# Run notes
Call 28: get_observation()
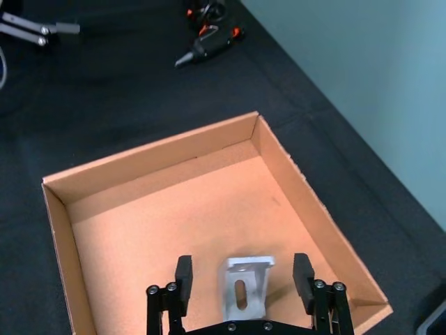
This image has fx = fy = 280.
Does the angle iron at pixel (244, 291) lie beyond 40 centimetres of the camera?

No.

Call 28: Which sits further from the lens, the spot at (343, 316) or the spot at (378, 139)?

The spot at (378, 139) is further.

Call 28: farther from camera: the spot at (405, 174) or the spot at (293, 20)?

The spot at (293, 20) is deeper.

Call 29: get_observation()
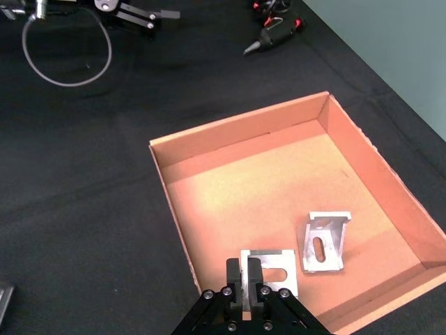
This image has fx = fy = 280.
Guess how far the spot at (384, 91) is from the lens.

The spot at (384, 91) sits about 36.2 centimetres away.

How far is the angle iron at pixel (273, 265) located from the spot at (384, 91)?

Best guess: 31.8 centimetres.

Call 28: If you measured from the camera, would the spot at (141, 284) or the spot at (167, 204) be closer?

The spot at (141, 284) is in front.

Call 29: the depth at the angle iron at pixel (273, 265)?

Somewhere near 15.7 centimetres.

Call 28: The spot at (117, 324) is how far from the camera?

Its depth is about 20.4 centimetres.

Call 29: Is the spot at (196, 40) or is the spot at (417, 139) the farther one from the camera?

It would be the spot at (196, 40).

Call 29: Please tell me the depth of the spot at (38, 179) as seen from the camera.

That's 26.9 centimetres.

